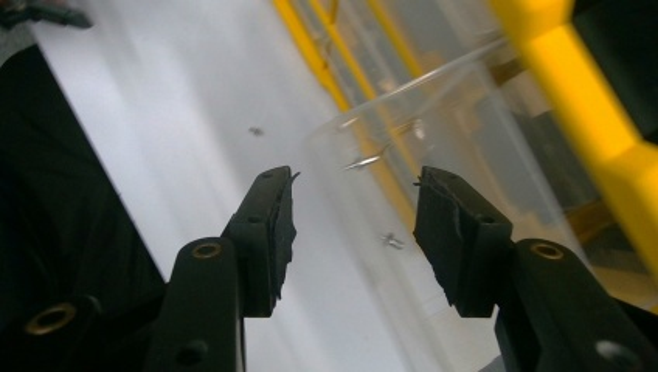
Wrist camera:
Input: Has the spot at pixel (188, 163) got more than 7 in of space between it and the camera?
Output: yes
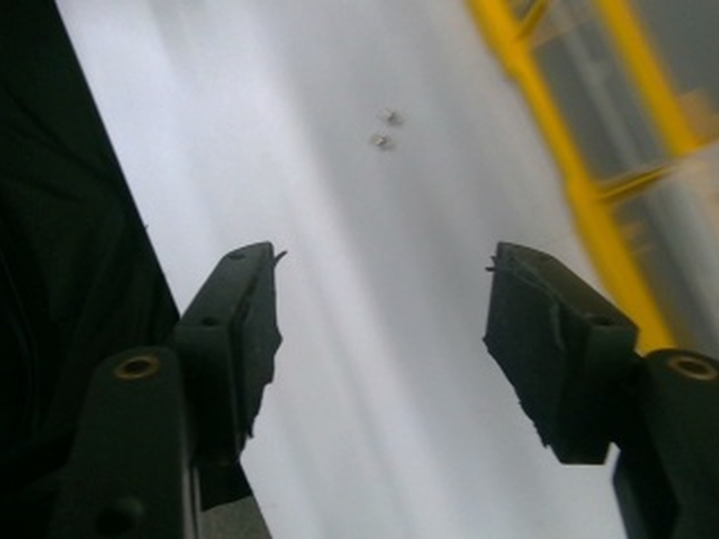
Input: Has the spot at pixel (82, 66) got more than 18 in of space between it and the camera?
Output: no
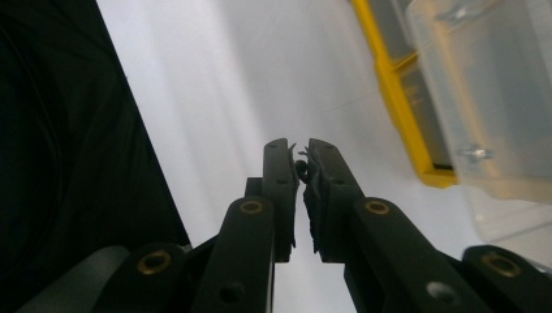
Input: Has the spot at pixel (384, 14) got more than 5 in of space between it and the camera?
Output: yes
